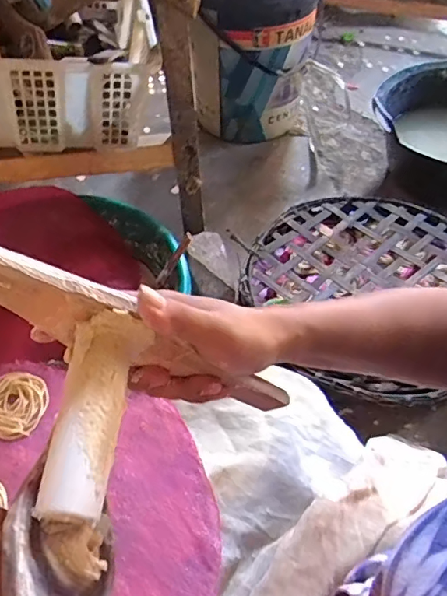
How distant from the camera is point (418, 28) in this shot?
5.507 feet

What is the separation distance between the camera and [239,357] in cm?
31.1

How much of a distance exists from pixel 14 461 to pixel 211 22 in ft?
3.216

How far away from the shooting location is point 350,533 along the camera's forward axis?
55.3 cm

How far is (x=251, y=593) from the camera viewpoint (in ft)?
1.813

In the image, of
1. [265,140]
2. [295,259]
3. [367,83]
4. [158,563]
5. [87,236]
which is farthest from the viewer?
[367,83]

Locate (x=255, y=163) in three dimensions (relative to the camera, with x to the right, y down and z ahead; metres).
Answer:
(0.079, -0.343, 1.268)

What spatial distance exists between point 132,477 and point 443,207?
1044mm

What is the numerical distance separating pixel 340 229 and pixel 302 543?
62.4 centimetres

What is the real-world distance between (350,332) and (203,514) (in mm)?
234

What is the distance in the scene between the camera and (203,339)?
0.965 ft

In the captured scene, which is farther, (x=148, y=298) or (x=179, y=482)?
(x=179, y=482)

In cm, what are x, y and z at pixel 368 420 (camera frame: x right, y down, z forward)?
(23.0, 19.2, 83.3)

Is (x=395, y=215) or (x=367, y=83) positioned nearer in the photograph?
(x=395, y=215)

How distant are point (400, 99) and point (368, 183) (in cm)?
22.6

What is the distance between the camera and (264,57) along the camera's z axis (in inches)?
43.50

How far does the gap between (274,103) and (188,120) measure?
17.99 inches

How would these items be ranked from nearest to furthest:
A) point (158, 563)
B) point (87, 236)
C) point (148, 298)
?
point (148, 298)
point (158, 563)
point (87, 236)

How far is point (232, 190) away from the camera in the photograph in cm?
117.4

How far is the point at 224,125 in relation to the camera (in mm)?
1297

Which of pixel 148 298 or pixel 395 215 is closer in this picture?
pixel 148 298

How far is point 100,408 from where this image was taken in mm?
267

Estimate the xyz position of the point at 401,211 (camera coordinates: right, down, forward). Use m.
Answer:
(0.356, -0.175, 1.020)
